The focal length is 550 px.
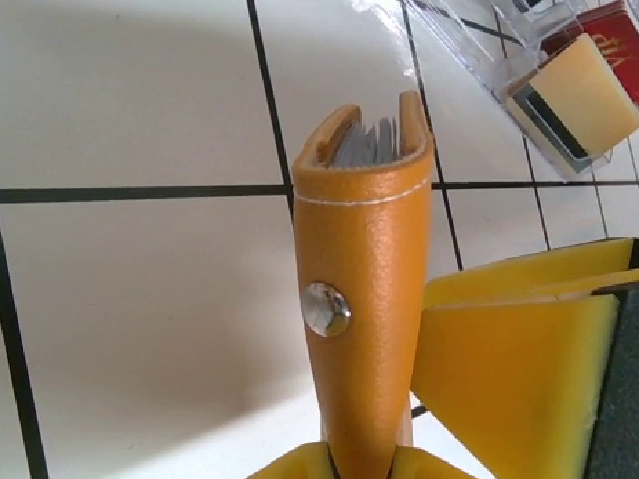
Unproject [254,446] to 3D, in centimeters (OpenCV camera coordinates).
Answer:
(-2.1, 6.9, 17.8)

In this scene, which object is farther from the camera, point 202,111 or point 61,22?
point 202,111

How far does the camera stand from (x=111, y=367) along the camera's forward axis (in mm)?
156

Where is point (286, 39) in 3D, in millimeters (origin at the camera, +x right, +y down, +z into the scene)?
(-13, -81, 229)

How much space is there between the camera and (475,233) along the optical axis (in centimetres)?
28.8

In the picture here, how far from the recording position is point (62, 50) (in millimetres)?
168

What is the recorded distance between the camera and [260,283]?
0.637 feet

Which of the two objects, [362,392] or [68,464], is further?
[68,464]

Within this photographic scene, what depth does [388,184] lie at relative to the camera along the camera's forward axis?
5.7 cm

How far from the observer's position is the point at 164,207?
17.8 centimetres

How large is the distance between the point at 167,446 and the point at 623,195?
425mm

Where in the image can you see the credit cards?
[366, 142]

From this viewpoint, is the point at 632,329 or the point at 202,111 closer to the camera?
the point at 632,329

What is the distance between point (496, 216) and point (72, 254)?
22.6 centimetres

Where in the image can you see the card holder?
(362, 262)

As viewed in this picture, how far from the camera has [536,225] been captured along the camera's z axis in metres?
0.334

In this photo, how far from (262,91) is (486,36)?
0.624 ft

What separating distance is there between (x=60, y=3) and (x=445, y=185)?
0.599 feet

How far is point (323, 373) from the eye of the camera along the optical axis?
65 millimetres
